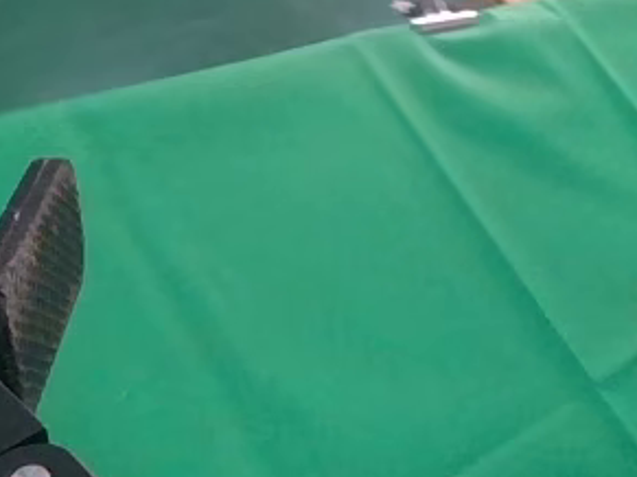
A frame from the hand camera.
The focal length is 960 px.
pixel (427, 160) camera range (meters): 0.771
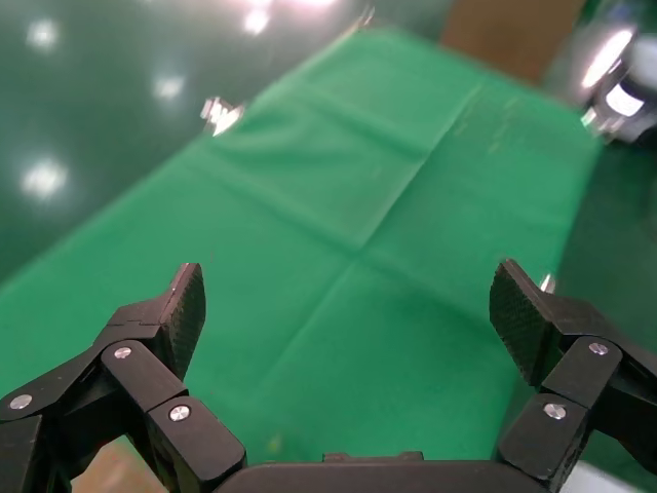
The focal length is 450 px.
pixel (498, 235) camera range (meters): 0.758
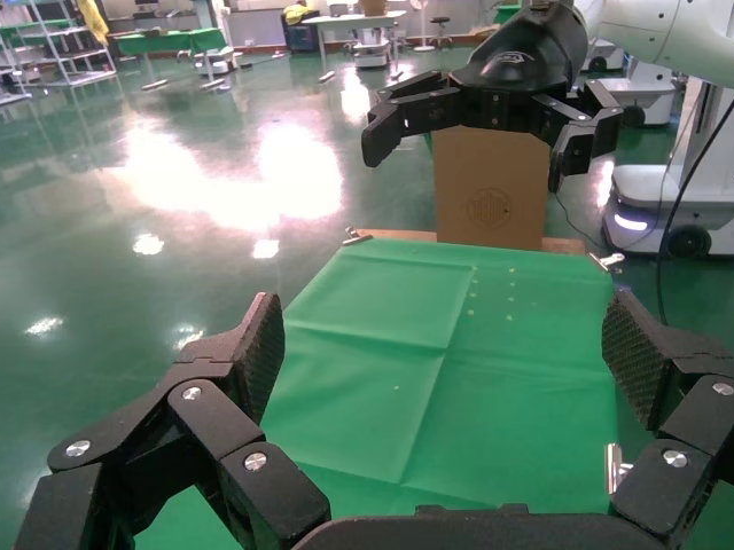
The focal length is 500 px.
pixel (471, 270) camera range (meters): 1.079
